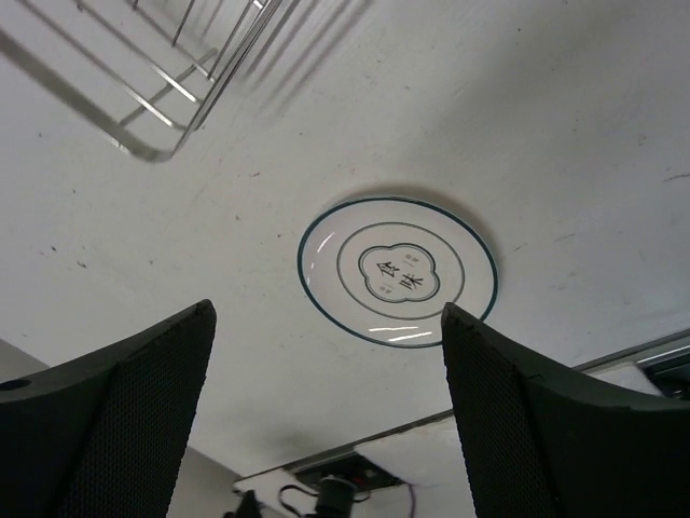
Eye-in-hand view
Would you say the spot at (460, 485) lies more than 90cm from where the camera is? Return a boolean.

false

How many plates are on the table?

There is one plate.

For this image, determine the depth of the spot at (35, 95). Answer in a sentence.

Looking through the camera, the spot at (35, 95) is about 36.9cm away.

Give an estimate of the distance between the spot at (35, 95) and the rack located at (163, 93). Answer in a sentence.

The vector from the spot at (35, 95) to the rack located at (163, 93) has a length of 13.2cm.

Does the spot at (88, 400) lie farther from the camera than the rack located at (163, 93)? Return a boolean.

false

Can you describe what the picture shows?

A robot gripper is held over a pale, marked surface where a piece of round white crockery with a dark rim sits near a wire frame.

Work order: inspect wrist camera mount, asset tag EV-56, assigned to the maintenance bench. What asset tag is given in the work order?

EV-56

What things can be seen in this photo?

A plate, part of a metal wire rack, two black gripper fingers, a pale scuffed surface and some cables are in view.

